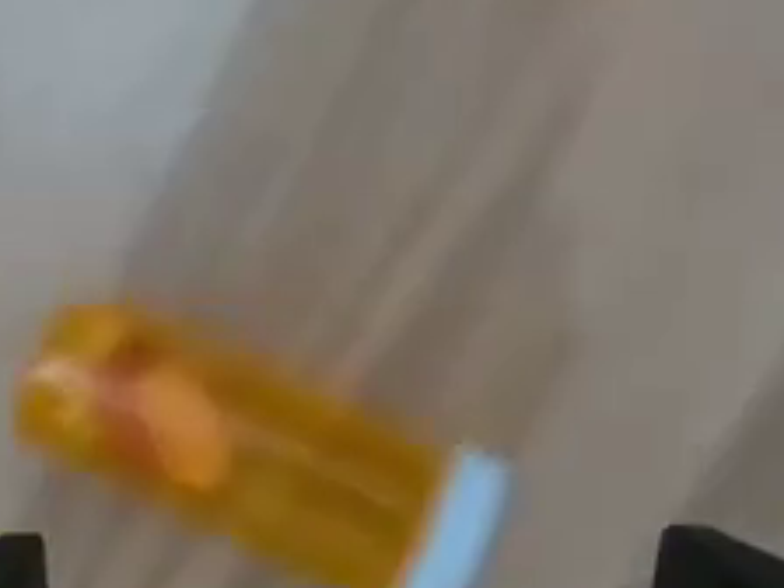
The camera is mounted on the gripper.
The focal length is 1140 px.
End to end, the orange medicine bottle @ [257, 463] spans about 6.9 centimetres.
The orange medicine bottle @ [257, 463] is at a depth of 15.4 centimetres.
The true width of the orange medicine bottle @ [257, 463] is 2.5 centimetres.
